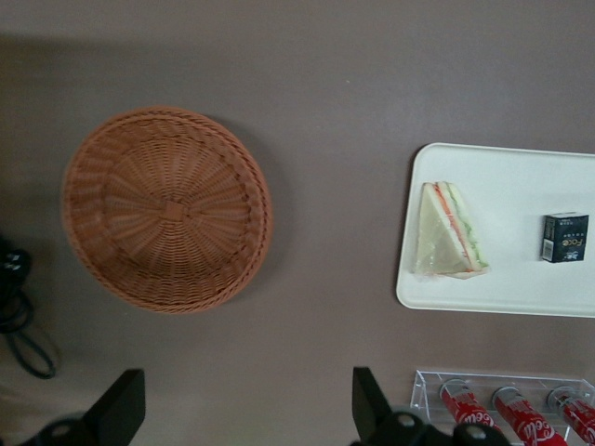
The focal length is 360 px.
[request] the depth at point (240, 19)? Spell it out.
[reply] four hundred ninety-two millimetres
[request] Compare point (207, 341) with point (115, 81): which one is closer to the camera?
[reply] point (115, 81)
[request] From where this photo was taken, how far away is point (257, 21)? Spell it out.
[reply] four hundred ninety-three millimetres
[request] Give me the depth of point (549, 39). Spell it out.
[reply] five hundred six millimetres
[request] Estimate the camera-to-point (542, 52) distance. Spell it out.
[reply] five hundred ten millimetres
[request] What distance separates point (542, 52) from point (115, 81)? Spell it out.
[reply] six hundred seven millimetres
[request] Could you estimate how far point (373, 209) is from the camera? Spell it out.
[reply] five hundred sixty millimetres
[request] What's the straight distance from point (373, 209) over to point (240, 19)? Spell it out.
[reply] three hundred thirty millimetres
